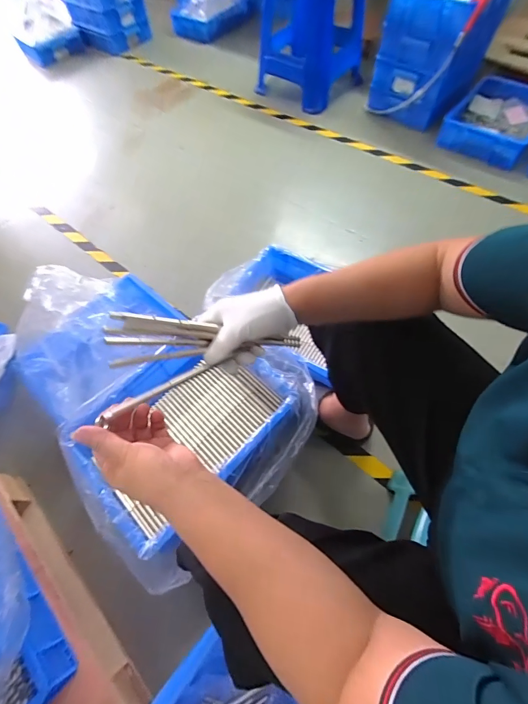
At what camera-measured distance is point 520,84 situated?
1.256 m

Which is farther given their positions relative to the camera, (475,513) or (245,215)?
(245,215)

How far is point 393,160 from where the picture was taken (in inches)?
52.19

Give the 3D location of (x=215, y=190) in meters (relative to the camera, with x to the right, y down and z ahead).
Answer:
(-0.233, -0.767, 1.564)

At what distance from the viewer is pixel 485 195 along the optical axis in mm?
1224

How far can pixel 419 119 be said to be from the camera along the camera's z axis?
1280 mm

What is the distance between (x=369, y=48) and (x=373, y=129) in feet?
1.294

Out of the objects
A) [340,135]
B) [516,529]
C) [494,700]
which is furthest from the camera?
[340,135]

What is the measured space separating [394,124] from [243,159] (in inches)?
24.46

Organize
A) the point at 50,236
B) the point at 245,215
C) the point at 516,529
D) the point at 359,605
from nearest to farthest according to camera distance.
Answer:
the point at 516,529, the point at 359,605, the point at 50,236, the point at 245,215

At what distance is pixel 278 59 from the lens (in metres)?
1.493

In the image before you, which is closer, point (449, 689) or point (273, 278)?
point (449, 689)

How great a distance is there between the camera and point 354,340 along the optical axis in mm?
630

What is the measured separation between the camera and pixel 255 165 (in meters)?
1.484

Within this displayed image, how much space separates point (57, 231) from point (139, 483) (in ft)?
4.305

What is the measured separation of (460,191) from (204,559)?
1.415 m

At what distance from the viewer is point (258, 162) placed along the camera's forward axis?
4.849ft

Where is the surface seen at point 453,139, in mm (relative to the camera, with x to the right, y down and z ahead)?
(697, -789, 1260)

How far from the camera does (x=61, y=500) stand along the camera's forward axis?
1.040 metres

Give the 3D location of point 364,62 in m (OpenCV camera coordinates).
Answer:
(0.440, -1.281, 1.458)

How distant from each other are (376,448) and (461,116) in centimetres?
128.0

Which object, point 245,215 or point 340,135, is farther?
point 245,215

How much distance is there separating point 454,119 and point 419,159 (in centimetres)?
16.9
